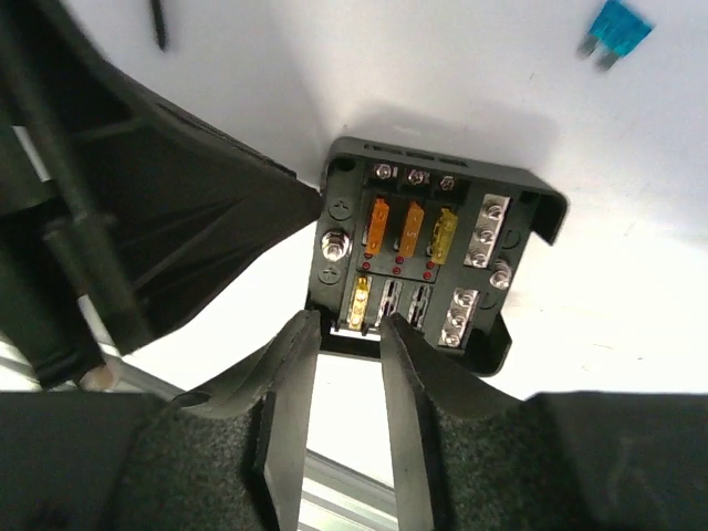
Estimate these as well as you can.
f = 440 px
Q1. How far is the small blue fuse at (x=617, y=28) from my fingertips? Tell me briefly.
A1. approx 147 mm

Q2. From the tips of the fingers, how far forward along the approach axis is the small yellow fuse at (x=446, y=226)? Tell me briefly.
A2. Close to 35 mm.

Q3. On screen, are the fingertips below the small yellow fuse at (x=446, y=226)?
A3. Yes.

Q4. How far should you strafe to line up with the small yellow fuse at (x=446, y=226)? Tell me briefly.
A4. Roughly 39 mm right.

